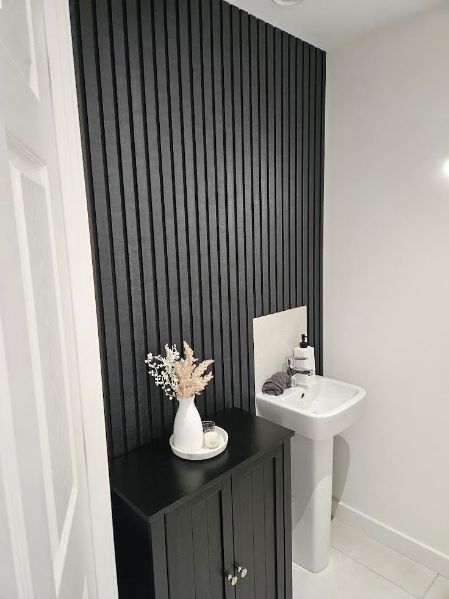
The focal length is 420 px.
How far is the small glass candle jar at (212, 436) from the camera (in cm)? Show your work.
Opposite edges: (214, 426), (214, 448)
Actual span ~ 8.3 cm
Span in the image = 448 - 426 = 22 px
Depth = focal length * actual span / span in the image = 420 * 8.3 / 22 = 158.5 cm
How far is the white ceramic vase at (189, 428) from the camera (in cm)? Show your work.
Opposite edges: (185, 398), (187, 453)
Actual span ~ 19.7 cm
Span in the image = sqrt((187 - 185)**2 + (453 - 398)**2) = 55 px
Depth = focal length * actual span / span in the image = 420 * 19.7 / 55 = 150.4 cm
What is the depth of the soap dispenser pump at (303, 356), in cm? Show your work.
Opposite edges: (303, 333), (303, 371)
Actual span ~ 19.4 cm
Span in the image = 371 - 333 = 38 px
Depth = focal length * actual span / span in the image = 420 * 19.4 / 38 = 214.4 cm
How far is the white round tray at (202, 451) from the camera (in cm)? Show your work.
Opposite edges: (170, 449), (228, 437)
Actual span ~ 20.8 cm
Span in the image = sqrt((228 - 170)**2 + (449 - 437)**2) = 59 px
Depth = focal length * actual span / span in the image = 420 * 20.8 / 59 = 148.1 cm
